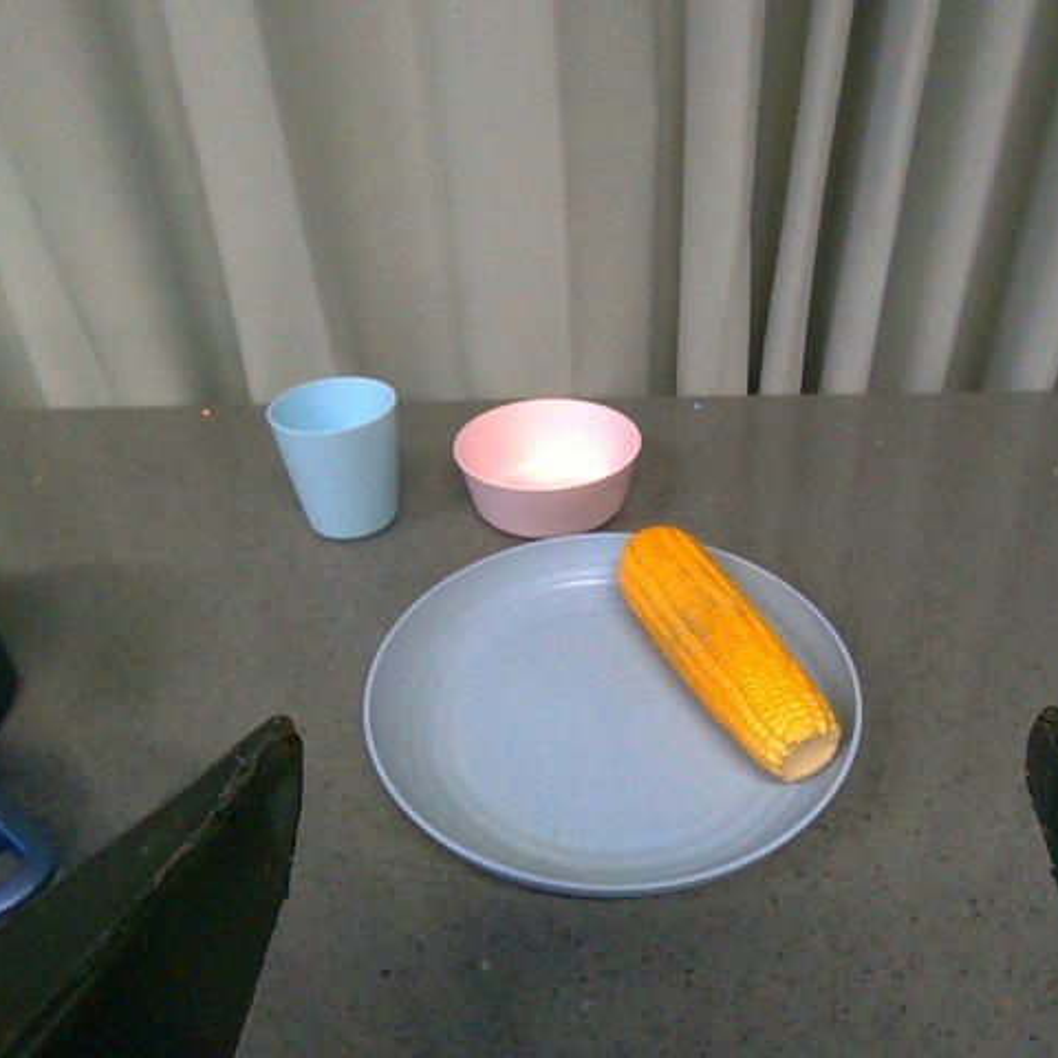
Q: In the wrist camera's frame, what's the left/right, up/down and forward/back translation from the plate seen at (525, 728) to the corn seen at (732, 646)? I need it in mm. A rough figure will do.
A: Right 94 mm / up 40 mm / back 18 mm.
Q: Is the corn less wide than 100 mm?
A: Yes.
